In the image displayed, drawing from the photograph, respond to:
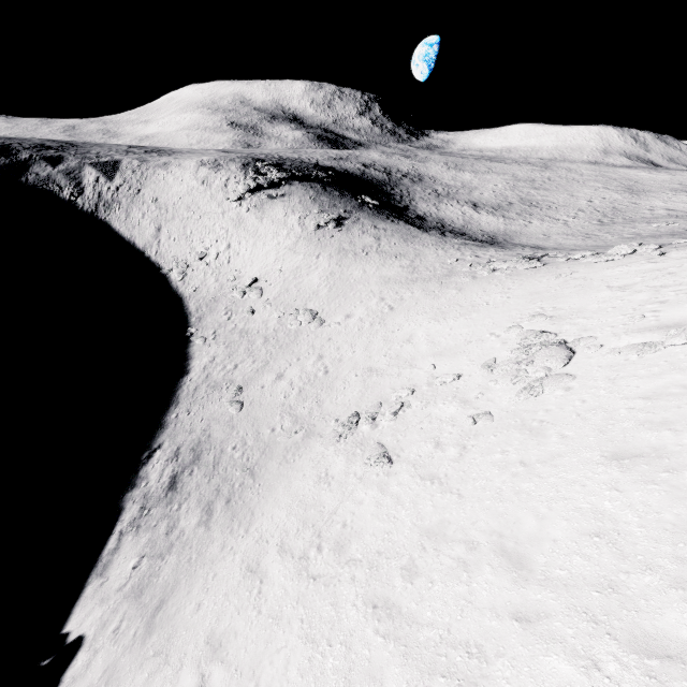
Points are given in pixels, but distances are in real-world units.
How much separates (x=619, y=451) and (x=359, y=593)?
7.29 metres

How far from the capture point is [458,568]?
26.1ft

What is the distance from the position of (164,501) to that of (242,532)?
5756mm

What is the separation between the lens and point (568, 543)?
23.0 ft

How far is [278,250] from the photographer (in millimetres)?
41750

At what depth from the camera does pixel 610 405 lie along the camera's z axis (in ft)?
31.5

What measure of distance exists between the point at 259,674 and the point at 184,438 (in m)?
15.3

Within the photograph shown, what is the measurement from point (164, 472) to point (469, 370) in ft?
54.7

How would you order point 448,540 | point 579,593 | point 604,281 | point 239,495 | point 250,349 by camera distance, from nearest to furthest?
point 579,593 < point 448,540 < point 239,495 < point 604,281 < point 250,349

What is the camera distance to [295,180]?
51.1 m

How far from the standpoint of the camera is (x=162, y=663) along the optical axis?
9117 millimetres

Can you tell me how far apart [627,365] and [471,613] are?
343 inches

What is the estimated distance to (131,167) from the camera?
5009cm

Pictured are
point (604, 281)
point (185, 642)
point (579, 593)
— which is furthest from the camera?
point (604, 281)

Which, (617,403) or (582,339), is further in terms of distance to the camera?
(582,339)

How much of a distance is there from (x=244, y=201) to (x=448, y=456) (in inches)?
1800

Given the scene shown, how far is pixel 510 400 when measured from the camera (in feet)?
41.3

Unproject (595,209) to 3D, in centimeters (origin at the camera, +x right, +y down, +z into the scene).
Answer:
(4010, -2129, 5472)

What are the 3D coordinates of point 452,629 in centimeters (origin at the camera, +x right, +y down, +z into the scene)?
(217, 569, 683)

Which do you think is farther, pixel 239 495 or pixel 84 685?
pixel 239 495

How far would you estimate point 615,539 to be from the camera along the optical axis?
6.55 meters

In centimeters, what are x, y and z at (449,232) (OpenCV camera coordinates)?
(1420, -1492, 4612)

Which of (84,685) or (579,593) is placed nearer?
(579,593)
